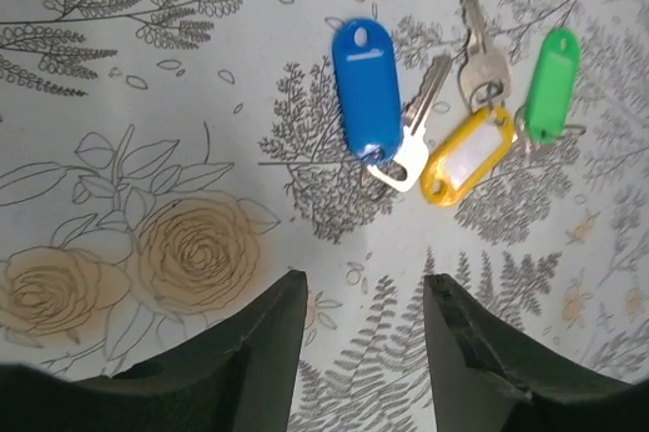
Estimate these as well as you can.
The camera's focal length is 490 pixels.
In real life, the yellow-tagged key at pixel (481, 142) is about 49 millimetres long.
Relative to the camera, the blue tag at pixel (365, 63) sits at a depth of 161 millimetres.
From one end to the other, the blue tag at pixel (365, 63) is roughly 48 millimetres.
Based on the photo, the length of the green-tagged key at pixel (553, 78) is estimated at 49 millimetres.
